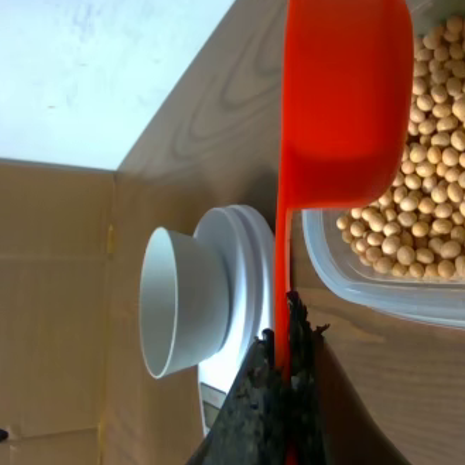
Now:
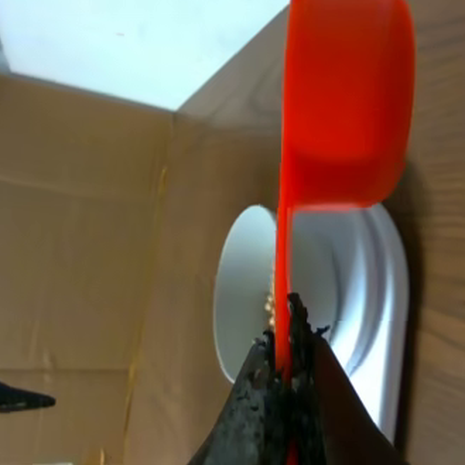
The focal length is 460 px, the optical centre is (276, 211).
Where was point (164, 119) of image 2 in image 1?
[106, 179]
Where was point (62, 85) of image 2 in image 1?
[3, 159]
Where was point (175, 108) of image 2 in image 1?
[115, 167]
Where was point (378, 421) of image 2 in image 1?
hidden
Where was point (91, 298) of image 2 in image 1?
[50, 361]
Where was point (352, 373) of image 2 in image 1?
hidden
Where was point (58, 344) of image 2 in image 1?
[21, 412]
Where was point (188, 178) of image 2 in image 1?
[131, 229]
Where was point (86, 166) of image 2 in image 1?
[34, 232]
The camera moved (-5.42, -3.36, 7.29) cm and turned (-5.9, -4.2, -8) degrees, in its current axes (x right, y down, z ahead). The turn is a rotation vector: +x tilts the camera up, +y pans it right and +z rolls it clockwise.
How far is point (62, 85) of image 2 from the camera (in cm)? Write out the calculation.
Match in image 1: (3, 159)
Lens distortion: small
With the camera's turn undone = (3, 159) rotated by (5.9, 4.2, 8) degrees = (54, 79)
Parallax in x = 54 - 62 = -8 px, too small to triangulate
Estimated depth ≈ 98.9 cm
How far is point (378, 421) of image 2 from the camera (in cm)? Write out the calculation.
Match in image 1: hidden, so can't triangulate
Estimated depth ≈ 26.6 cm
